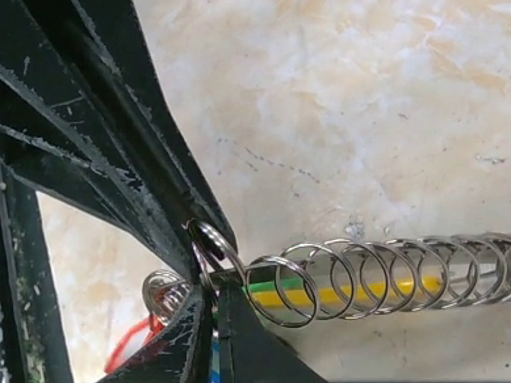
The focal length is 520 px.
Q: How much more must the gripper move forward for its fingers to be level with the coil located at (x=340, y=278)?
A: 1.2 centimeters
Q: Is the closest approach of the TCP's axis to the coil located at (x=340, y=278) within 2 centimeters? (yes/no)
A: No
